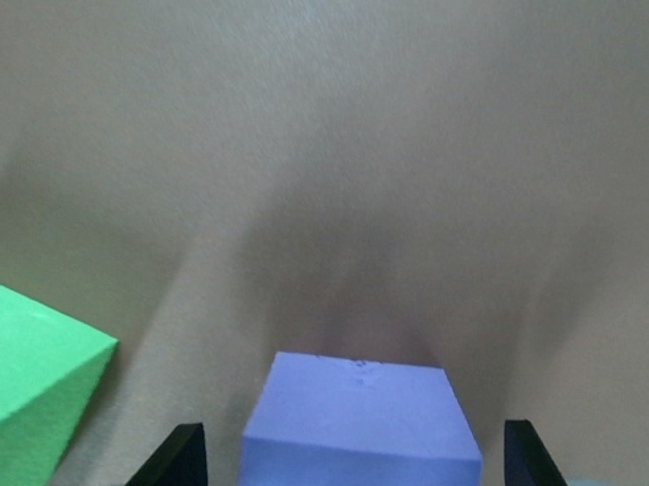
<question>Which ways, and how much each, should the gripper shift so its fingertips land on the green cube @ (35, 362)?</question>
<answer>9.1 cm left; 2.8 cm up; 1.5 cm back.</answer>
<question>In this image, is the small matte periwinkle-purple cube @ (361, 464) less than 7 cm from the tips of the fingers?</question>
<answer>Yes.</answer>
